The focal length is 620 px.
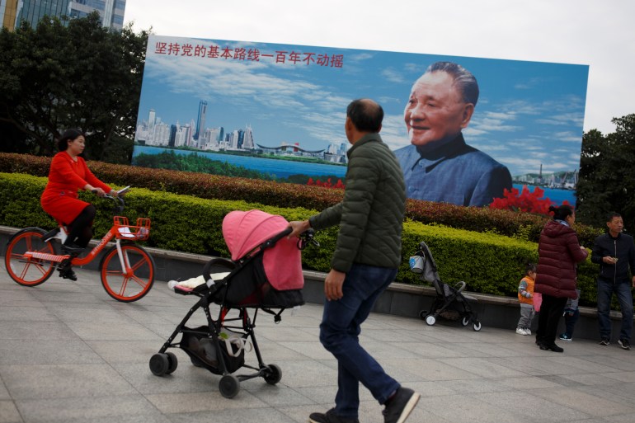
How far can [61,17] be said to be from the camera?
1161 inches

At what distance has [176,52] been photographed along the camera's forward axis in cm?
2503

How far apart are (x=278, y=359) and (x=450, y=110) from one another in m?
18.7

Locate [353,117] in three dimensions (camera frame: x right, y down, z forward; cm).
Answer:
(21, -54, 356)

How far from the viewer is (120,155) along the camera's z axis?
29266 mm

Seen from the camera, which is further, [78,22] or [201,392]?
[78,22]

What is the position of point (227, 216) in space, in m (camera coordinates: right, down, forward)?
(-0.60, 0.03, 4.14)

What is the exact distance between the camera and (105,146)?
29.8 metres

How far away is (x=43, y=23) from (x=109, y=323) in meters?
26.6

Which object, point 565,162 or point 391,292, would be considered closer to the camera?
point 391,292

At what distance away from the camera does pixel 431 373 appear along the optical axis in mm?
5355

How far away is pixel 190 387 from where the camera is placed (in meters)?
3.98

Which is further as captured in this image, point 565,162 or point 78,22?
point 78,22

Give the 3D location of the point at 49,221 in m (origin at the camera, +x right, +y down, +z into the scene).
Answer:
(-4.05, 0.15, 9.38)

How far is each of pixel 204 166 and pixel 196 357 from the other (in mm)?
21136

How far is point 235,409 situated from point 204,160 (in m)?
21.9

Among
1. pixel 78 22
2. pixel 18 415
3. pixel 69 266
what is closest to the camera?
pixel 18 415

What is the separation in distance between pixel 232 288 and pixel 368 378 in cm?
109

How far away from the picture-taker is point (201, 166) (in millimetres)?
24812

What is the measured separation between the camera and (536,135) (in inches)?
868

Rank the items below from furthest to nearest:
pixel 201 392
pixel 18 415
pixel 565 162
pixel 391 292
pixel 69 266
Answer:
1. pixel 565 162
2. pixel 391 292
3. pixel 69 266
4. pixel 201 392
5. pixel 18 415

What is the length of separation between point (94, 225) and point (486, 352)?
5.78m

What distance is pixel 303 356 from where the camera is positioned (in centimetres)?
532
